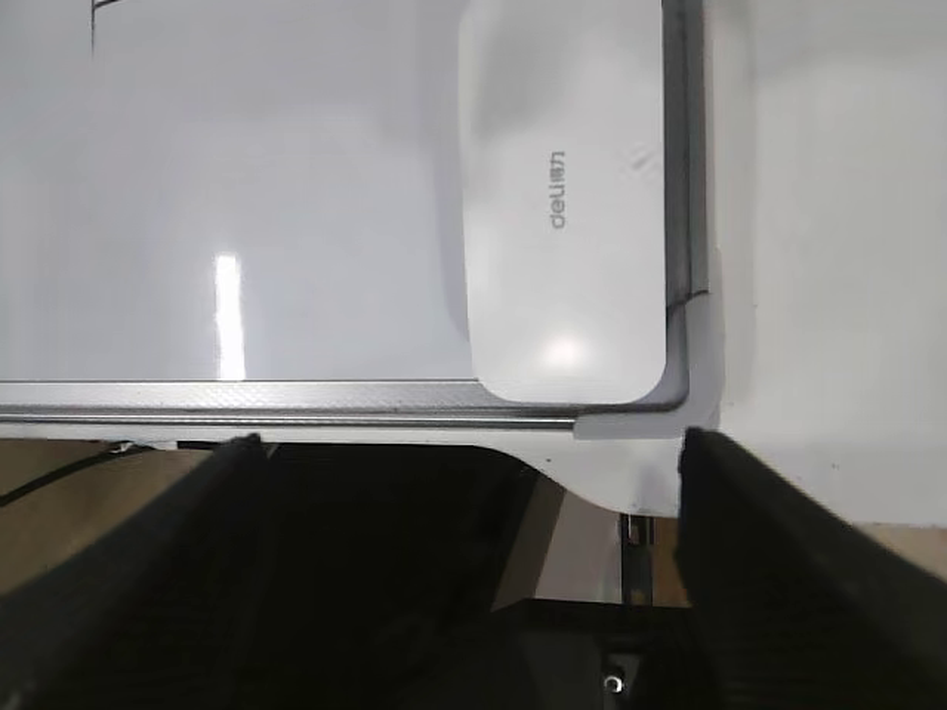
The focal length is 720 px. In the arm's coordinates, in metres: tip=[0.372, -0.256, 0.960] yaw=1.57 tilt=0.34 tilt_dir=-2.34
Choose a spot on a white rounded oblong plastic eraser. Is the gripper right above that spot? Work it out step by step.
White rounded oblong plastic eraser: pixel (563, 200)
Where the gripper would land: (550, 343)
Gap right in the image ≈ 0.003 m
Gap up in the image ≈ 0.044 m
Image right, in the arm's axes = (cos(yaw), sin(yaw)) = (cos(1.57), sin(1.57)) = (0.001, 1.000)
Image up, in the arm's axes = (-sin(yaw), cos(yaw)) = (-1.000, 0.001)
Move = gap right × image right + gap up × image up = 0.003 × (0.001, 1.000) + 0.044 × (-1.000, 0.001) = (-0.044, 0.003) m
Goal = tip + move = (0.372, -0.256) + (-0.044, 0.003) = (0.328, -0.253) m
Distance to move = √((-0.044)² + 0.003²) = 0.044 m
Lined up (within 0.02 m)? 0.044 ≥ 0.02, so no
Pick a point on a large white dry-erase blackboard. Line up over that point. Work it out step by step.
Large white dry-erase blackboard: pixel (268, 178)
Where the gripper would land: (550, 343)
Gap right in the image ≈ -0.112 m
Gap up in the image ≈ 0.051 m
Image right, in the arm's axes = (cos(yaw), sin(yaw)) = (cos(1.57), sin(1.57)) = (0.001, 1.000)
Image up, in the arm's axes = (-sin(yaw), cos(yaw)) = (-1.000, 0.001)
Move = gap right × image right + gap up × image up = -0.112 × (0.001, 1.000) + 0.051 × (-1.000, 0.001) = (-0.051, -0.112) m
Goal = tip + move = (0.372, -0.256) + (-0.051, -0.112) = (0.321, -0.368) m
Distance to move = √((-0.051)² + (-0.112)²) = 0.123 m
Lined up before moving (within 0.02 m)? 0.123 ≥ 0.02, so no
